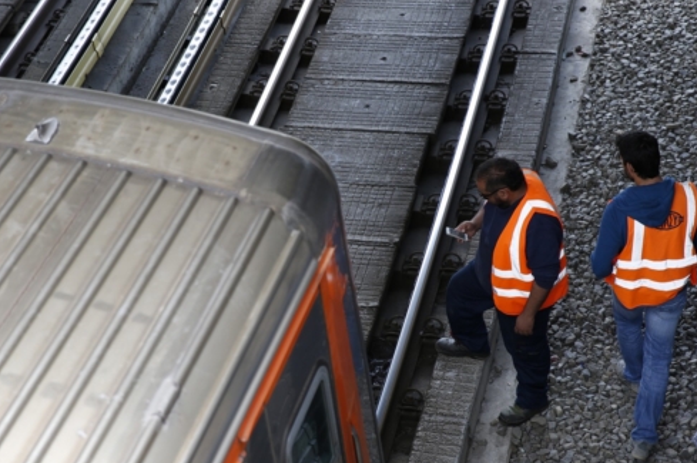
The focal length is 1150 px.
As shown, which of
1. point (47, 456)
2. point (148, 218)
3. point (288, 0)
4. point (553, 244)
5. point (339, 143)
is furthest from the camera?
point (288, 0)

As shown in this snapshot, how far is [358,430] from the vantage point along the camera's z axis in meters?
4.17

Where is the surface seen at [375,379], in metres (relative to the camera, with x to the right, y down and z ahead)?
(0.16, 0.90, 6.93)

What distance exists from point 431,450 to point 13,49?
16.7 ft

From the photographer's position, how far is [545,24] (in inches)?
360

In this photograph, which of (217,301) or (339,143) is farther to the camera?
(339,143)

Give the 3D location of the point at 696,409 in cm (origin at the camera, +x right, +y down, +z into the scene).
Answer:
(199, 102, 661)

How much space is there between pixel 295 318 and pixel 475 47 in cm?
603

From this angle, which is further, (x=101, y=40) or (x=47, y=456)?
(x=101, y=40)

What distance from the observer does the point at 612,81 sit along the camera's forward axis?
8.90 meters

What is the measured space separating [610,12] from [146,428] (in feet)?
24.7

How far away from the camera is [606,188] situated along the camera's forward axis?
26.2 feet

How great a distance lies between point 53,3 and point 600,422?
6.12 meters

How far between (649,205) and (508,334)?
1.11 m

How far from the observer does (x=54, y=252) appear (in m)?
3.42

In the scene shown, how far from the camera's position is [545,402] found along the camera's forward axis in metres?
6.57

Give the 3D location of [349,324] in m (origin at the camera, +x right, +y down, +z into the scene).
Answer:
(0.00, 0.33, 4.03)

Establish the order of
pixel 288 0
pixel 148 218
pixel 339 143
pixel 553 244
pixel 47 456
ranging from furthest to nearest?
pixel 288 0 > pixel 339 143 > pixel 553 244 > pixel 148 218 > pixel 47 456

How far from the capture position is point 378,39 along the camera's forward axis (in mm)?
9259

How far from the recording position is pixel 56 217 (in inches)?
139

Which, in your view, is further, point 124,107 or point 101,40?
point 101,40

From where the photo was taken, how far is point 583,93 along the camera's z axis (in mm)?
8866

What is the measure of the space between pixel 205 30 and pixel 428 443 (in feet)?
14.4
